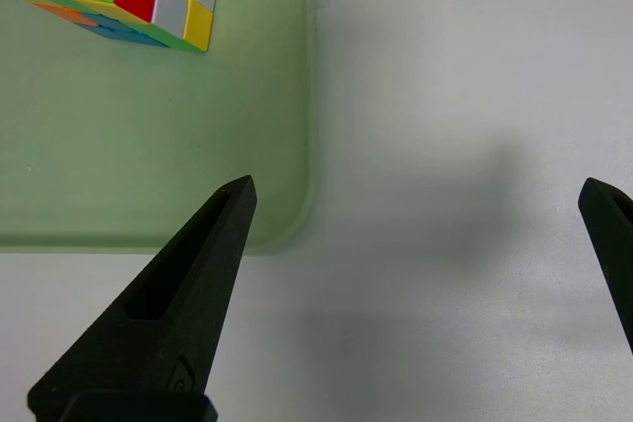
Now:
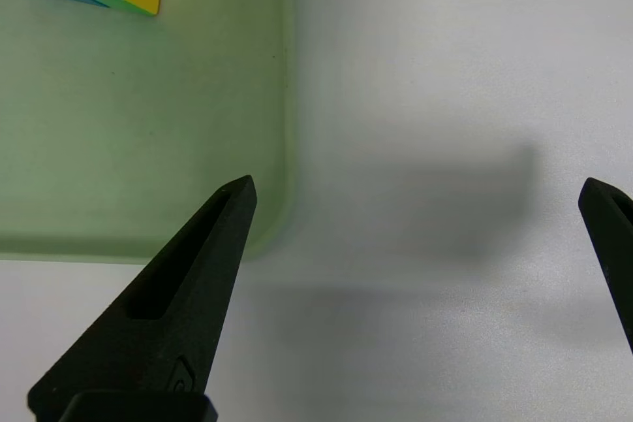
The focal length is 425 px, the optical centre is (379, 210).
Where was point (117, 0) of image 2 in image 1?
[177, 40]
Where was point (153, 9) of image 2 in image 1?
[203, 46]
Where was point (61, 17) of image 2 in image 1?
[131, 56]
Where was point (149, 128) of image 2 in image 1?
[194, 144]
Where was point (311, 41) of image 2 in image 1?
[332, 69]
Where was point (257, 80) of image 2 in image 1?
[286, 102]
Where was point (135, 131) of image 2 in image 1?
[182, 147]
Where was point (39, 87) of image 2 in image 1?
[109, 112]
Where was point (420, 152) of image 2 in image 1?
[427, 161]
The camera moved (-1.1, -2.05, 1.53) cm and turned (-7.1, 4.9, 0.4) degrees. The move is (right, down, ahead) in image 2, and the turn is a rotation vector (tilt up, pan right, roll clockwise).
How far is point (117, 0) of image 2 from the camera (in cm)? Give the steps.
Same point in image 1: (177, 40)
Lens distortion: small
With the camera's turn undone = (177, 40) rotated by (7.1, -4.9, -0.4) degrees = (114, -33)
Parallax in y = -33 - 0 = -33 px
Pixels from centre = -33 - 210 = -243 px
Depth = (focal length * move down - pixels from centre * move ahead) / parallax = (425 * (-2.05) - (-243) * 1.53) / (-33) = (-871.25 - (-371.79)) / (-33) = -499.46 / (-33) = 15.1 cm
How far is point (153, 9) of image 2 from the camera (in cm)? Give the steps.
Same point in image 1: (203, 46)
Lens distortion: small
With the camera's turn undone = (203, 46) rotated by (7.1, -4.9, -0.4) degrees = (145, -25)
Parallax in y = -25 - 9 = -34 px
Pixels from centre = -25 - 210 = -235 px
Depth = (focal length * move down - pixels from centre * move ahead) / parallax = (425 * (-2.05) - (-235) * 1.53) / (-34) = (-871.25 - (-359.55)) / (-34) = -511.7 / (-34) = 15.0 cm
